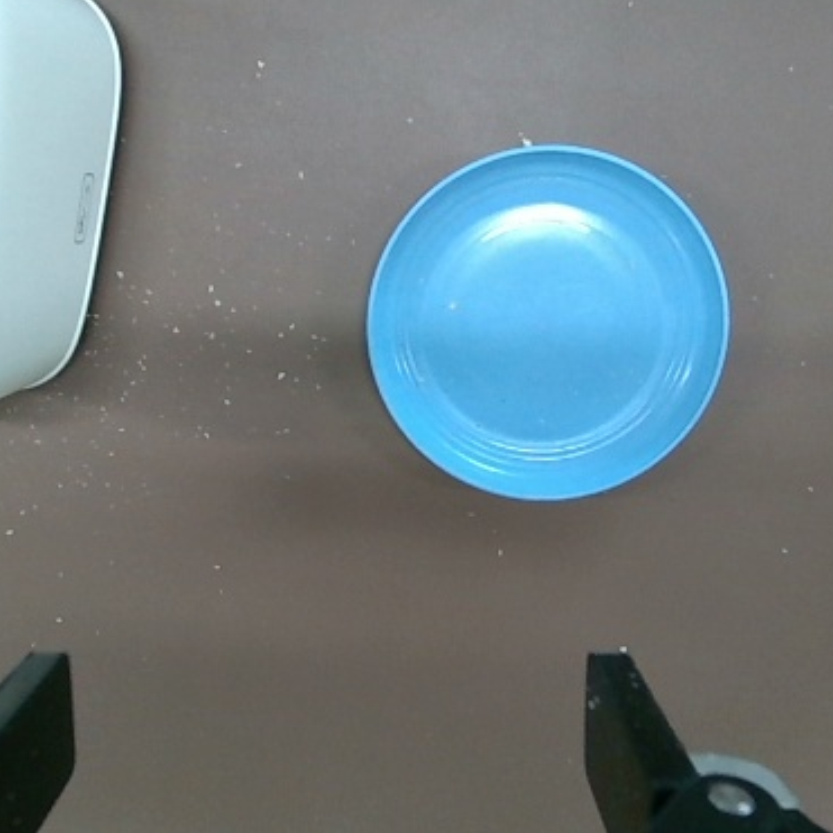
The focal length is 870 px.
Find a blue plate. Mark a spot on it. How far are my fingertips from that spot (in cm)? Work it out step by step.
Where the fingertips would meet: at (332, 671), depth ≈ 16.4 cm
Blue plate: at (551, 297), depth ≈ 49.6 cm
Forward = object depth - fingertip depth = 49.6 - 16.4 = 33.2 cm
Right of the fingertips ≈ 10.4 cm
Down from the fingertips ≈ -8.8 cm
Straight-line distance = sqrt(forward^2 + right^2 + down^2) = sqrt(33.2^2 + 10.4^2 + (-8.8)^2) = 35.9 cm
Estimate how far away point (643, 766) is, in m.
0.114
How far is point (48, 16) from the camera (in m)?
0.392
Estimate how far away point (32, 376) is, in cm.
46.6
